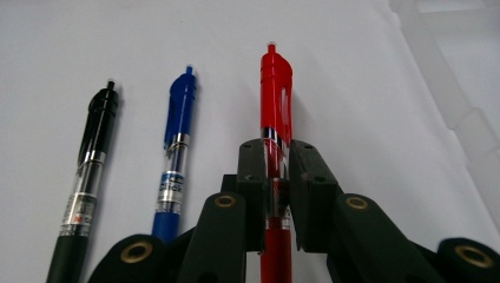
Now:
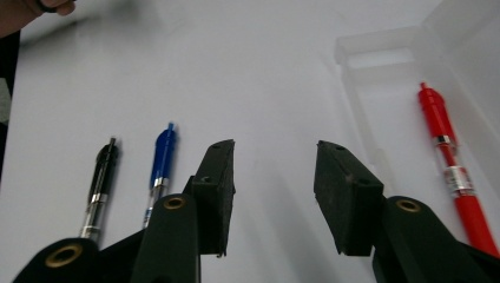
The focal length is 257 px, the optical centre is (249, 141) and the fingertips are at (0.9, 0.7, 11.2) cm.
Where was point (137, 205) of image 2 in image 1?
[147, 168]
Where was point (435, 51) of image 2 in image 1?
out of view
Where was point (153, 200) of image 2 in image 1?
[171, 161]
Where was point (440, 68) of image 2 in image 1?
out of view
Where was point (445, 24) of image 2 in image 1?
out of view
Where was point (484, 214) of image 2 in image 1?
out of view
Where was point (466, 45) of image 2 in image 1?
out of view
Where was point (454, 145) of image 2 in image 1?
out of view
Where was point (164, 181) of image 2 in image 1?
[184, 138]
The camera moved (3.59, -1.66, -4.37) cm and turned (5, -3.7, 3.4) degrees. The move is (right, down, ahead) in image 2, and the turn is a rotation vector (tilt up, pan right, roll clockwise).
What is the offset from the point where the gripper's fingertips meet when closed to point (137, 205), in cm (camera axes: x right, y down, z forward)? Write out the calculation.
Match in image 1: (147, 168)
Lens distortion: small
Without the rotation = (147, 168) rotated by (-5, 3.7, -3.4) degrees = (167, 196)
Parallax in x = 167 - 137 = 30 px
Pixels from centre = 167 - 249 = -82 px
Depth = (focal length * move right - pixels from centre * move ahead) / parallax = (257 * 3.59 - (-82) * (-4.37)) / 30 = (922.63 - 358.34) / 30 = 564.29 / 30 = 18.8 cm
Right of the camera = (x - centre x) * depth / focal length = (137 - 249) * 18.8 / 257 = -8.2 cm
Down from the camera = (y - centre y) * depth / focal length = (205 - 141) * 18.8 / 257 = 4.7 cm
Offset = (right, down, depth) - fingertips = (-8.2, 4.7, 18.8) - (0.9, 0.7, 11.2) = (-9.1, 4.0, 7.6) cm
Would the fingertips close on that exact spot? no
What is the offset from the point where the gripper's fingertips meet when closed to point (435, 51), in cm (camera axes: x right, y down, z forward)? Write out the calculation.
Match in image 1: out of view, so can't triangulate
Depth by eye ~ 20.7 cm
Right of the camera ~ 15.2 cm
Down from the camera ~ -7.3 cm
Offset = (right, down, depth) - fingertips = (15.2, -7.3, 20.7) - (0.9, 0.7, 11.2) = (14.3, -8.0, 9.5) cm
Would the fingertips close on that exact spot? no
